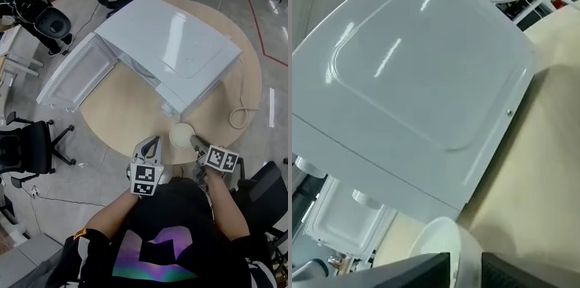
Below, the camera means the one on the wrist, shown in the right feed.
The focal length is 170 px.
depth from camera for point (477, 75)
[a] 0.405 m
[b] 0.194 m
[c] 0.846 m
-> b
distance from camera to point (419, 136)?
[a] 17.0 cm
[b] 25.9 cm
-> a
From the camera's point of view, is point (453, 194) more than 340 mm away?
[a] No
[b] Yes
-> a
